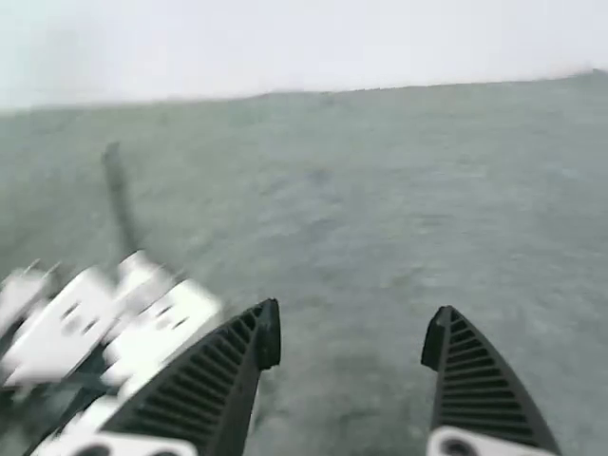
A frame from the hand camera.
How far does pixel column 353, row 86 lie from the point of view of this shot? 44.6cm.
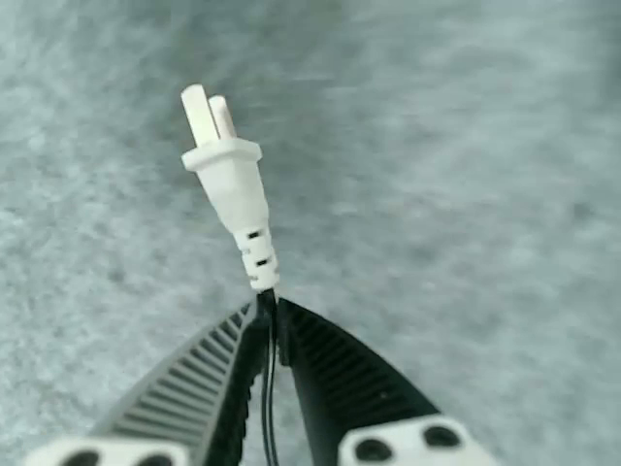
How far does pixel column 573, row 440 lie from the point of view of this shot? 16.8cm.
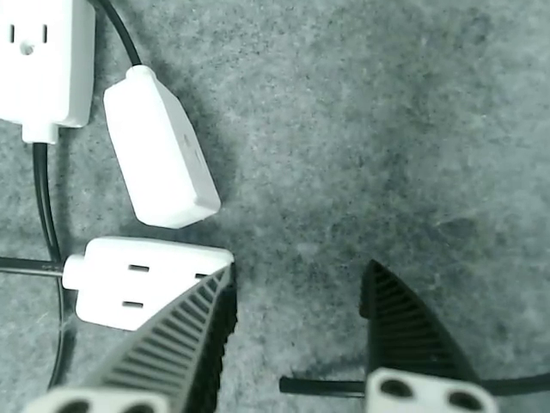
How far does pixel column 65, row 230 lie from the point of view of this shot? 15.3cm.
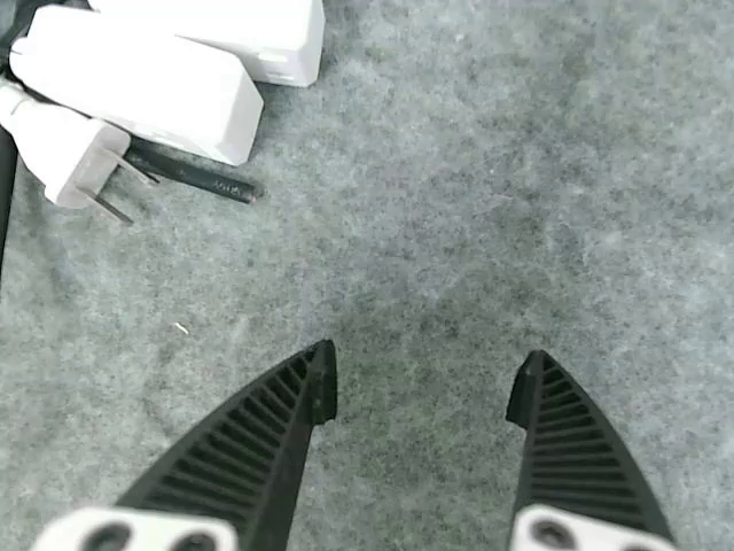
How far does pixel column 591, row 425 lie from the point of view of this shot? 9.4cm.
